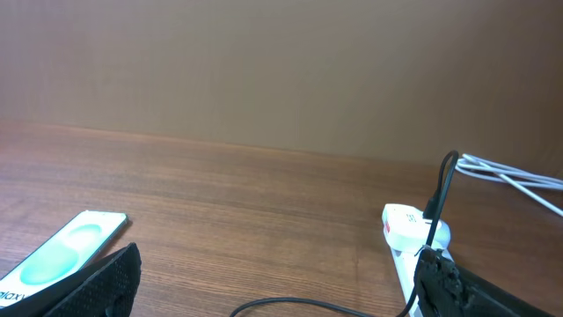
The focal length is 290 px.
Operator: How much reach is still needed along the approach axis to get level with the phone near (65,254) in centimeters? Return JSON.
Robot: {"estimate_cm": 17.2}
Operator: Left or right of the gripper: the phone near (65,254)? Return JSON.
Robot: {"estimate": "left"}
